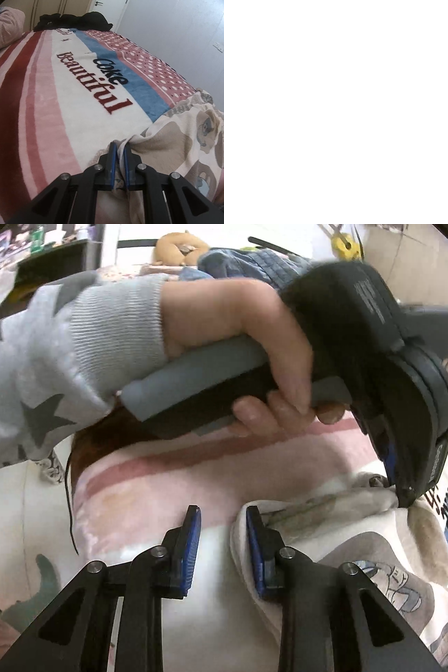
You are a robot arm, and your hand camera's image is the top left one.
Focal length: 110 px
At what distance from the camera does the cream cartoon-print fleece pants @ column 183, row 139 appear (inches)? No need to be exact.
5 in.
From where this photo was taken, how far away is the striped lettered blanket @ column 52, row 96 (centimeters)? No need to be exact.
17 cm.
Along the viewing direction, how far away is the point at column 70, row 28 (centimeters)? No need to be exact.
62 cm.
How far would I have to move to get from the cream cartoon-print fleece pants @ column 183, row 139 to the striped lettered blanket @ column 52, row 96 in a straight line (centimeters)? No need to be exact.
22 cm.
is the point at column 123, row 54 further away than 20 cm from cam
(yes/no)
Yes.
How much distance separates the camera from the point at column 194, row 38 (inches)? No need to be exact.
38 in.
